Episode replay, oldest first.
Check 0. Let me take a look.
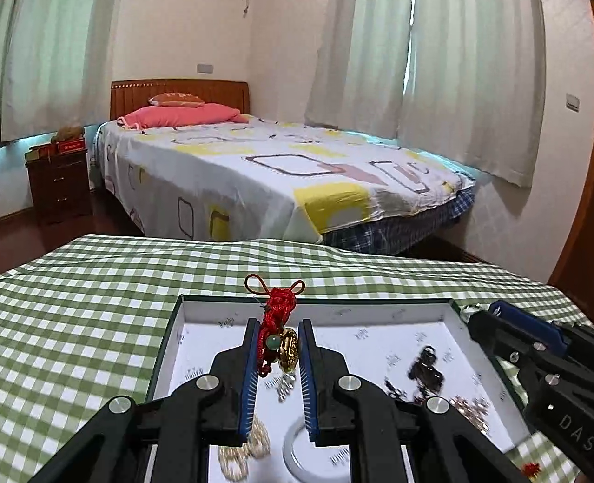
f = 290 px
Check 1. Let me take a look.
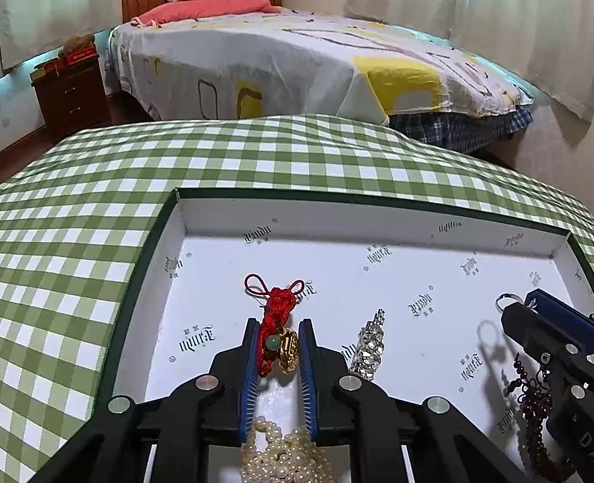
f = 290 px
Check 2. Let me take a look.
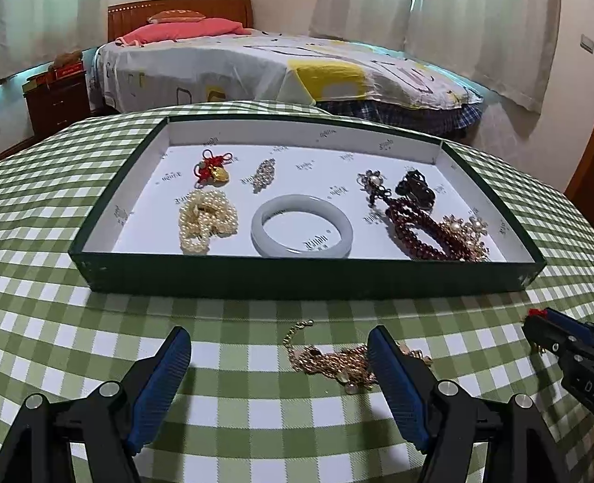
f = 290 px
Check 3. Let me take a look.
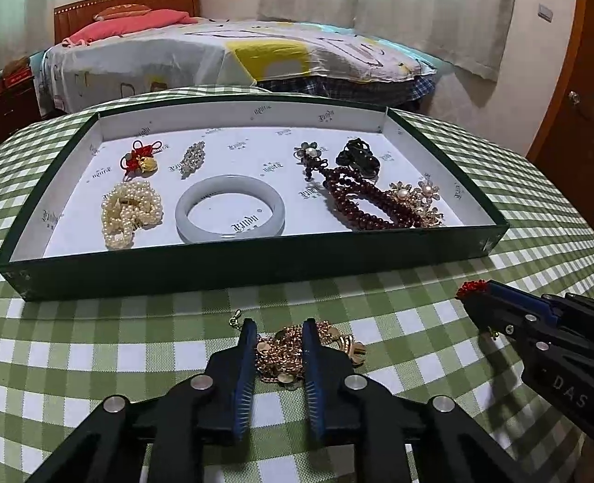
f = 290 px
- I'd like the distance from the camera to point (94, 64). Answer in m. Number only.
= 0.68
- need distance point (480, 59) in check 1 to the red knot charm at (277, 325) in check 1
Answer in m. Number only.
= 1.71
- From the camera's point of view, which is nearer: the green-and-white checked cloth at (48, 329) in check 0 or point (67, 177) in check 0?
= green-and-white checked cloth at (48, 329) in check 0
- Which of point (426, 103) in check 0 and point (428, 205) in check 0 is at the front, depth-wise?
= point (428, 205) in check 0
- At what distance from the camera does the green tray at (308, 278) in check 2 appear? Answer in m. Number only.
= 0.14
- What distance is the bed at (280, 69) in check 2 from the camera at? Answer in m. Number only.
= 0.46
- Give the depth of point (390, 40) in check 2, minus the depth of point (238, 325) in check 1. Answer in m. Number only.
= 1.28
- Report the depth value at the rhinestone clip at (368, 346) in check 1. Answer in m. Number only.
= 0.13
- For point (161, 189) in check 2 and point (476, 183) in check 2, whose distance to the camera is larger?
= point (476, 183) in check 2
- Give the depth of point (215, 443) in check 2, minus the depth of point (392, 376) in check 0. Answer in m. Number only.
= -0.16
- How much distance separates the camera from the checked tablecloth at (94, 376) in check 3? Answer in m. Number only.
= 0.10
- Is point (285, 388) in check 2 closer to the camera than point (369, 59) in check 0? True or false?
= true
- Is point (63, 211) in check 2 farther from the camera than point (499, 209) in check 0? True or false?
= false
